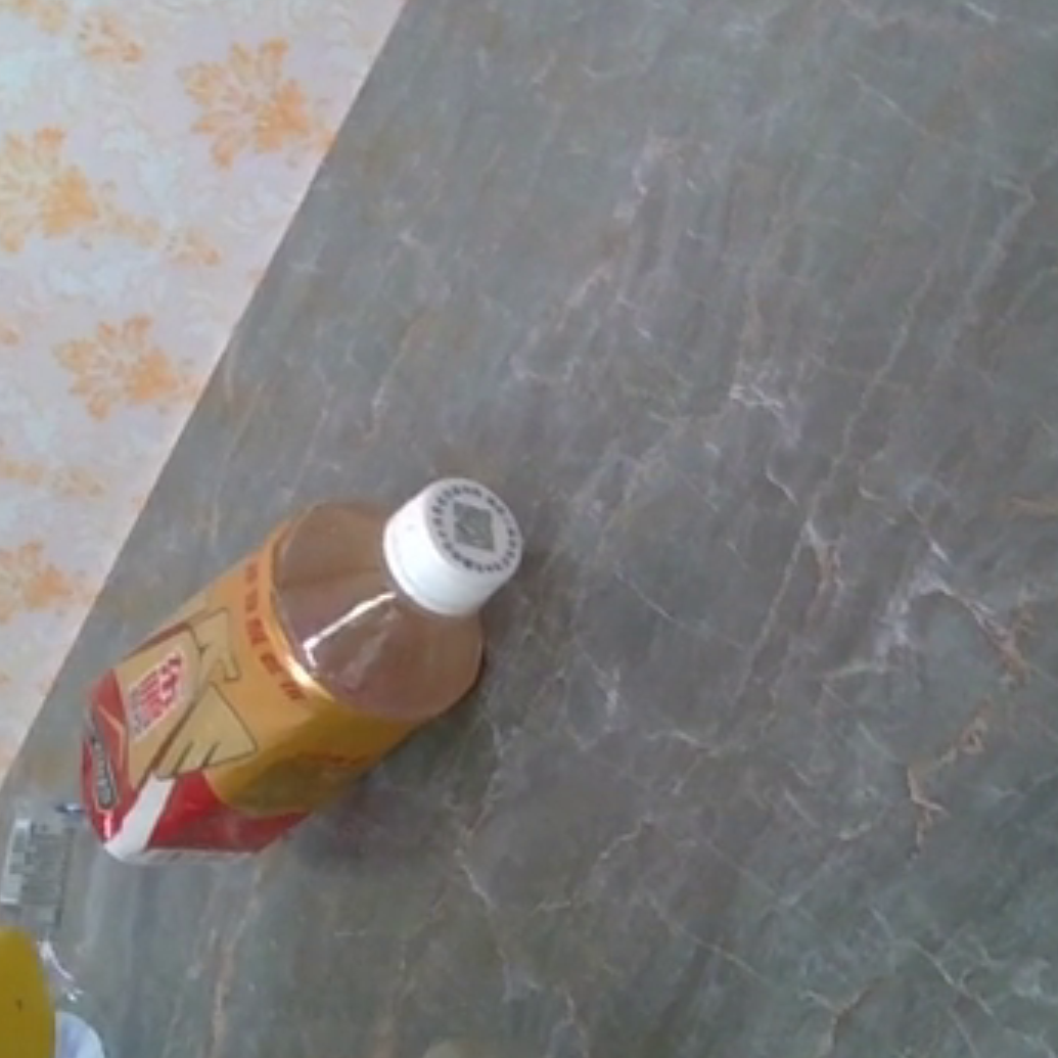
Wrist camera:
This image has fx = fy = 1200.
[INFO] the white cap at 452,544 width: 3.4 centimetres
